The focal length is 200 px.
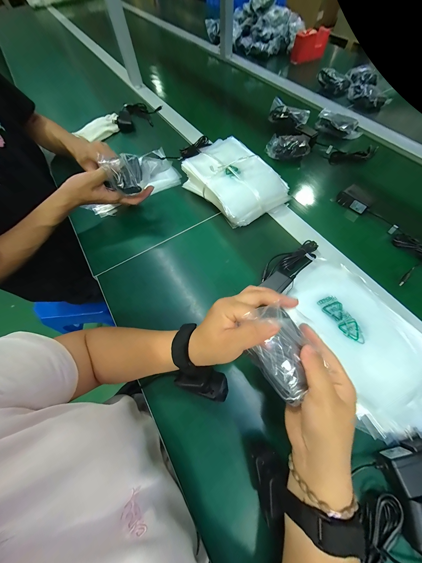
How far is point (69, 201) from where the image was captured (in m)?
0.387

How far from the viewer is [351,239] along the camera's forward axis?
0.496 metres

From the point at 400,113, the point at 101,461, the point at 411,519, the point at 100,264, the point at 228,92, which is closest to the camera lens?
the point at 101,461

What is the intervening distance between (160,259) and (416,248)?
53.1 cm

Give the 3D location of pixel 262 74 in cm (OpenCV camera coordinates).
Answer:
(24.8, -98.5, 93.8)

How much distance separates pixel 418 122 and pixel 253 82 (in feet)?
2.659

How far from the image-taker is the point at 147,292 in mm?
396

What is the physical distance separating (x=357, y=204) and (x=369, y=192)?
0.831 m

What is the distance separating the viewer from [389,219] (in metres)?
1.021

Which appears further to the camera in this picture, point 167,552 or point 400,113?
point 400,113

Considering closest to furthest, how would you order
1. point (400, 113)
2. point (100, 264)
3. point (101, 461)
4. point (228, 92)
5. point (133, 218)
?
point (101, 461)
point (100, 264)
point (133, 218)
point (400, 113)
point (228, 92)

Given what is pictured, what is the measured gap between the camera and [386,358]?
0.931ft

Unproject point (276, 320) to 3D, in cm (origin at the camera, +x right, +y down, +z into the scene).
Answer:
(6.4, 3.9, 19.4)

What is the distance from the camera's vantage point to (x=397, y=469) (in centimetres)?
23.5

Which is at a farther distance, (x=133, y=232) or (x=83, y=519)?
(x=133, y=232)

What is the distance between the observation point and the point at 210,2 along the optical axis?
1446 millimetres

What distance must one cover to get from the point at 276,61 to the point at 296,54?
0.117m

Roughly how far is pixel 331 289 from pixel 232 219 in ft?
0.777

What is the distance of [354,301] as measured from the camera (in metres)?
0.333

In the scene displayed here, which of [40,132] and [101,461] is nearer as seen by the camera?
[101,461]

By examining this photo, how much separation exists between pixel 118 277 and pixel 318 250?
414mm

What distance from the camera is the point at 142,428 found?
0.242m

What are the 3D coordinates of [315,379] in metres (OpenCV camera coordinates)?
(0.103, 0.097, 0.194)
